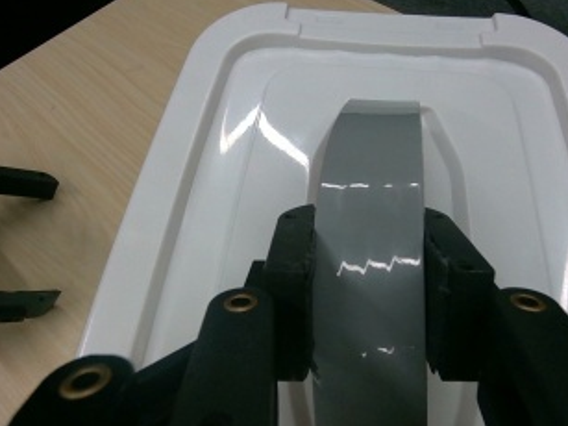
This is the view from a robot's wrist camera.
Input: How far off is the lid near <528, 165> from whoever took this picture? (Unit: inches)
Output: 5.5 in from the camera.
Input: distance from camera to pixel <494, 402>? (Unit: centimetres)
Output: It's about 6.5 cm away.
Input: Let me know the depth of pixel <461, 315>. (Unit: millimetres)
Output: Maybe 70 mm.
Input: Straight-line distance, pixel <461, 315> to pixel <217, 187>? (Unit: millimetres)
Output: Approximately 95 mm.
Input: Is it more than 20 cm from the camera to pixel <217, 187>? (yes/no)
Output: no
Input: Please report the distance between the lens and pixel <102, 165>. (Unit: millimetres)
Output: Somewhere near 347 mm.
